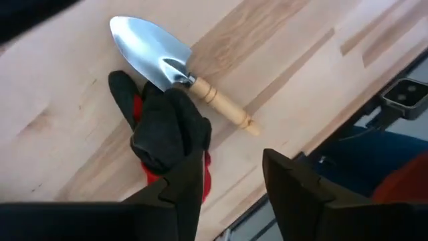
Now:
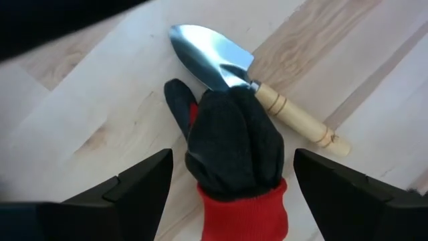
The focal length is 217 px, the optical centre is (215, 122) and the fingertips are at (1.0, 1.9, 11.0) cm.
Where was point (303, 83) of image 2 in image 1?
[232, 75]
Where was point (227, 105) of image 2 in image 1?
[166, 106]
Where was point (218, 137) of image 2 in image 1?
[158, 132]
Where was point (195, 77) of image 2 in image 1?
[138, 70]
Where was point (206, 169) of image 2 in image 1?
[149, 154]
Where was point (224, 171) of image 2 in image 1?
[162, 156]
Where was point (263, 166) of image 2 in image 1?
[192, 149]
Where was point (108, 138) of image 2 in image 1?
[52, 122]
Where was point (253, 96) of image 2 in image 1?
[188, 94]
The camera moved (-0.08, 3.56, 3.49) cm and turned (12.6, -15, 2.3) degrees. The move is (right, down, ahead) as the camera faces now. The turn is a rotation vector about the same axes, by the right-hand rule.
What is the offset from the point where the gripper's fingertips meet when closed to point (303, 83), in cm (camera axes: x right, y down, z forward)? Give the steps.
Same point in image 1: (232, 75)
Lens distortion: small
Corrected for the turn = (232, 75) rotated by (-12.6, 15, -2.3) degrees = (290, 121)
Shift in y = 121 - 83 = 38 px
Pixels from centre = 121 - 122 = -1 px
Depth = (focal length * move down - pixels from centre * move ahead) / shift = (217 * 3.56 - (-1) * 3.49) / 38 = (772.52 - (-3.49)) / 38 = 776.01 / 38 = 20.4 cm
Right of the camera = (x - centre x) * depth / focal length = (303 - 215) * 20.4 / 217 = 8.3 cm
Down from the camera = (y - centre y) * depth / focal length = (83 - 122) * 20.4 / 217 = -3.7 cm
Offset = (right, down, depth) - fingertips = (8.3, -3.7, 20.4) - (1.0, 1.9, 11.0) = (7.3, -5.6, 9.4) cm
Between the fingers? no
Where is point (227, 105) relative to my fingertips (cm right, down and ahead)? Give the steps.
Same point in image 1: (166, 106)
Lens distortion: small
Corrected for the turn = (166, 106) rotated by (-12.6, 15, -2.3) degrees = (224, 155)
Shift in y = 155 - 105 = 50 px
Pixels from centre = 155 - 122 = 33 px
Depth = (focal length * move down - pixels from centre * move ahead) / shift = (217 * 3.56 - 33 * 3.49) / 50 = (772.52 - 115.17) / 50 = 657.35 / 50 = 13.1 cm
Right of the camera = (x - centre x) * depth / focal length = (227 - 215) * 13.1 / 217 = 0.7 cm
Down from the camera = (y - centre y) * depth / focal length = (105 - 122) * 13.1 / 217 = -1.0 cm
Offset = (right, down, depth) - fingertips = (0.7, -1.0, 13.1) - (1.0, 1.9, 11.0) = (-0.3, -2.9, 2.1) cm
Between the fingers? no
